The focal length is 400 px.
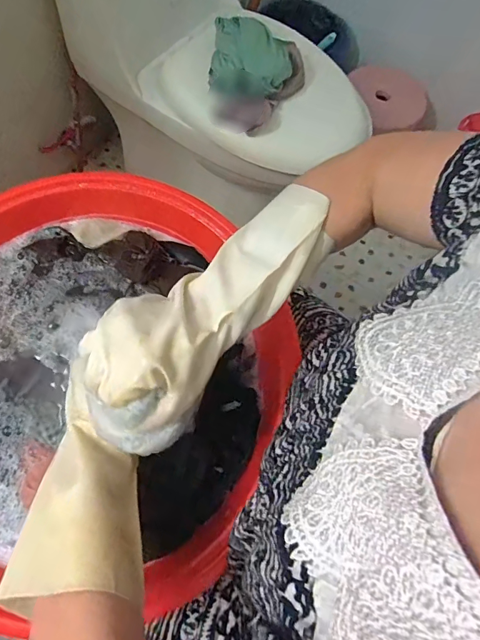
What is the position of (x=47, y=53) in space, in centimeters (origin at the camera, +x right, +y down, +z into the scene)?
(-47.2, -65.0, 84.3)

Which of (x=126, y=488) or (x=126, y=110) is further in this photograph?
(x=126, y=110)

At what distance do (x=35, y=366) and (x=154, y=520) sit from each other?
0.24m

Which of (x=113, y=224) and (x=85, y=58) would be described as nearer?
(x=113, y=224)

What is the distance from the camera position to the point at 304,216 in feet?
1.16

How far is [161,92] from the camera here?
0.84 metres

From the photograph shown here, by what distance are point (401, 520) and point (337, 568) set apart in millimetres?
41

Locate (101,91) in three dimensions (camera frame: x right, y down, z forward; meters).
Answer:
(-0.348, -0.570, 0.894)

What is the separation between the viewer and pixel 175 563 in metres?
0.46

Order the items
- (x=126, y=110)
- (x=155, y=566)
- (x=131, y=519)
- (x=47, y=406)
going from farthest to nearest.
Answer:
(x=126, y=110)
(x=47, y=406)
(x=155, y=566)
(x=131, y=519)

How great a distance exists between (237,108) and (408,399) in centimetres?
72.0

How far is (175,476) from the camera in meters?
0.49

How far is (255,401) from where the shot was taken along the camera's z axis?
54.4 centimetres

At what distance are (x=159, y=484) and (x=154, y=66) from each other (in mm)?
853

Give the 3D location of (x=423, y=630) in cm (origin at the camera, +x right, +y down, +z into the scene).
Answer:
(6.0, 10.7, 17.3)

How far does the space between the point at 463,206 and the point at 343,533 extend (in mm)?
219

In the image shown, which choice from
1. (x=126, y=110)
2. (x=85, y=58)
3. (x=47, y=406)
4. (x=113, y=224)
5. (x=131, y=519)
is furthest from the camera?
(x=126, y=110)

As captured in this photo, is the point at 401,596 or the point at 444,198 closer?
the point at 401,596

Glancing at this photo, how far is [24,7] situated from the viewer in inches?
28.69

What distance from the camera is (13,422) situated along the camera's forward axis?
0.49 metres

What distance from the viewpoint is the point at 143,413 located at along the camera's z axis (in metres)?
0.32

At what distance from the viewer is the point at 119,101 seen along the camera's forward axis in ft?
2.90

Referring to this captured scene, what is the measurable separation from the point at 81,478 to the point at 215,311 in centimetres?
17.6
